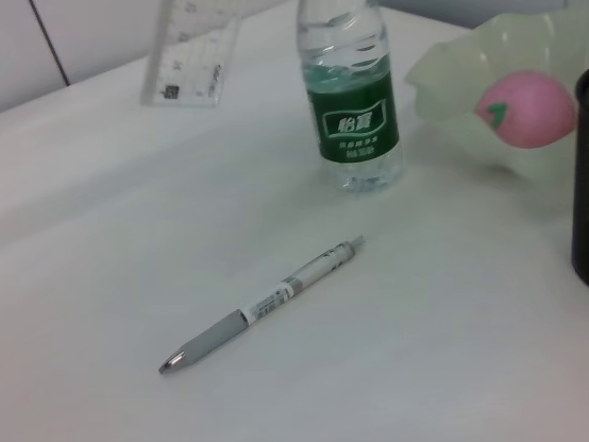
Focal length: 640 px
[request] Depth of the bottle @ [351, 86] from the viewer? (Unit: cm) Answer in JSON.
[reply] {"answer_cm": 42.2}
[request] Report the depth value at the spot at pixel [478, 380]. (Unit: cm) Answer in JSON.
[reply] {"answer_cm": 31.1}
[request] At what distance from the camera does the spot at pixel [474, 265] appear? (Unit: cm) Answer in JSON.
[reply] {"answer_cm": 38.0}
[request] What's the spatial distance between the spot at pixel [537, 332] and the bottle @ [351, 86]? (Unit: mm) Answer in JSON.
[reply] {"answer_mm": 192}
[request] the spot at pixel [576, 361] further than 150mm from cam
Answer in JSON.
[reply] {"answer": true}
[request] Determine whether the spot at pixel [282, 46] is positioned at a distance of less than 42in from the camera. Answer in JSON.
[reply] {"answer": true}
